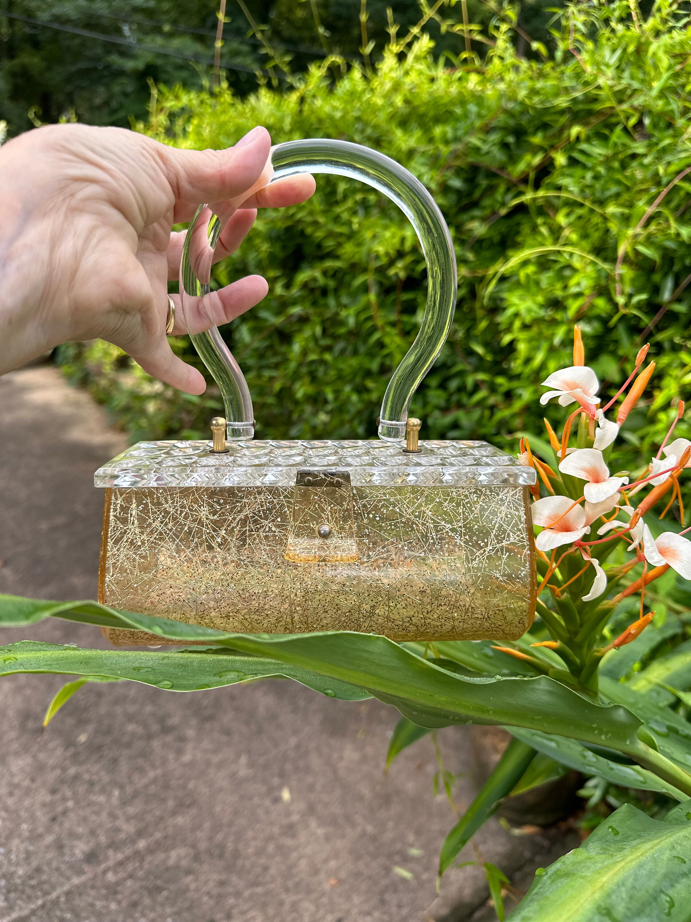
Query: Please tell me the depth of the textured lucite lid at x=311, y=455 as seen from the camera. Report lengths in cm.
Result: 40.0 cm
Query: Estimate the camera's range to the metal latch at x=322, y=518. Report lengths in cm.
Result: 38.1 cm
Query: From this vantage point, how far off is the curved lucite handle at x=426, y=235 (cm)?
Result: 41.8 cm
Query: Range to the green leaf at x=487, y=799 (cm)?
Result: 51.7 cm
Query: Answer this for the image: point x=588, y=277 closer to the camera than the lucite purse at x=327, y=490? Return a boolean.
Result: false
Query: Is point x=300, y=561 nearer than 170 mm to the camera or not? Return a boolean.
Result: false
